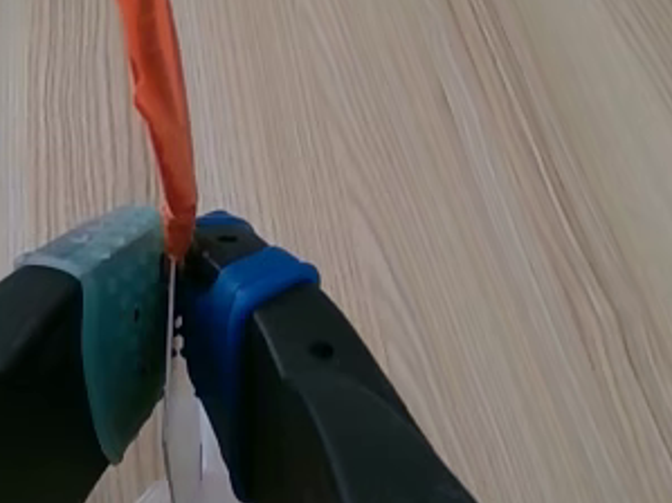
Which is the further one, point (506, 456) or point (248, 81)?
point (248, 81)

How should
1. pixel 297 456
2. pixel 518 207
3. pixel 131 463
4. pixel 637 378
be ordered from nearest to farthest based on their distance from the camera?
pixel 297 456 → pixel 131 463 → pixel 637 378 → pixel 518 207

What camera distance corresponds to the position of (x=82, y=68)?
0.483 meters

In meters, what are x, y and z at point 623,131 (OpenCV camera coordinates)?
(0.149, -0.063, 0.471)

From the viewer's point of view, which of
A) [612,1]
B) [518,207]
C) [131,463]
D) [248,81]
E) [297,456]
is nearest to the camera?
[297,456]

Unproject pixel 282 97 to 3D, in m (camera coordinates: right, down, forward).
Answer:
(-0.030, -0.084, 0.476)

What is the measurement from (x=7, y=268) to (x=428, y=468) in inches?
15.05

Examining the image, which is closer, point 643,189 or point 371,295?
point 371,295

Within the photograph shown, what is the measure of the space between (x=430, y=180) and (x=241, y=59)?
129 millimetres

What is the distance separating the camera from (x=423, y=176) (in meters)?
0.453

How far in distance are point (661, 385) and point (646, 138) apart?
0.453 ft

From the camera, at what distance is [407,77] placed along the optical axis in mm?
486

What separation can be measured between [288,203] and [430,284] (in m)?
0.081

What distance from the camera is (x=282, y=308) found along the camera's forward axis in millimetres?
100

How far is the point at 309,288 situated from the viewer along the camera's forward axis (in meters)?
0.105

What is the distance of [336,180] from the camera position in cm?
44.9

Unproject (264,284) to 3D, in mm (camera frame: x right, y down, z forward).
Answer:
(-9, 4, 103)

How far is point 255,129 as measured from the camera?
464mm

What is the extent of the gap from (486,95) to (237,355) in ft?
1.313

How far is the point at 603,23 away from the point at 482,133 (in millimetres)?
111

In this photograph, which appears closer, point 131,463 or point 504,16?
point 131,463

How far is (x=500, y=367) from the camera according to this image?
1.313 ft

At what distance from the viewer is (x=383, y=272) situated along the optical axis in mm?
423
